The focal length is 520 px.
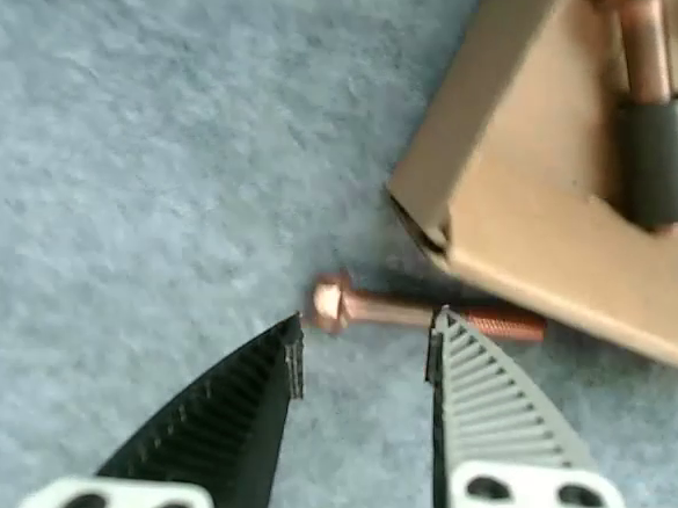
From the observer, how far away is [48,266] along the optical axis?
150 mm

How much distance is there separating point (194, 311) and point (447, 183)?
8.9cm

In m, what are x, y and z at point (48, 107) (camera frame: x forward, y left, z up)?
(0.137, 0.077, 0.039)

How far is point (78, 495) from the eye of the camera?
0.073 m

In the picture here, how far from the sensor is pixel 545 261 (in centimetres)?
11.3

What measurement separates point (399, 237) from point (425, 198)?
0.137 feet

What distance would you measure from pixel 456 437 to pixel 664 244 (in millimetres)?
107

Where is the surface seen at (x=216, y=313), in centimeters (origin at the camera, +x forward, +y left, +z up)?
(15.9, 3.8, -1.8)

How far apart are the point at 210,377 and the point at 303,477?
9.1 cm

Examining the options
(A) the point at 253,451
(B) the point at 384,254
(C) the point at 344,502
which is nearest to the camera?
(A) the point at 253,451

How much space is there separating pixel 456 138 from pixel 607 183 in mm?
66

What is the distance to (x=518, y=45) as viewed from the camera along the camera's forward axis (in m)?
0.106

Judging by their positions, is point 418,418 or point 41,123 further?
point 418,418

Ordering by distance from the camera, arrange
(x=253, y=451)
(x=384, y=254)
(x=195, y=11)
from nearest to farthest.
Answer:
(x=253, y=451)
(x=195, y=11)
(x=384, y=254)

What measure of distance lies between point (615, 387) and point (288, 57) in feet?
0.491

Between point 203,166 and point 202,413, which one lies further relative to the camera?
point 203,166

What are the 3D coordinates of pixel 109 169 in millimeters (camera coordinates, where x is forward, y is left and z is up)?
(143, 63, 23)

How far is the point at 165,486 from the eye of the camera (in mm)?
75

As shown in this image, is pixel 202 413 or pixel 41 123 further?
pixel 41 123

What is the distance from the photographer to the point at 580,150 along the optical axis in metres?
0.151

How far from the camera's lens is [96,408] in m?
0.166

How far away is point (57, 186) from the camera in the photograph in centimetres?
14.4

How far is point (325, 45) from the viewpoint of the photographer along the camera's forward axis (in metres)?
0.139
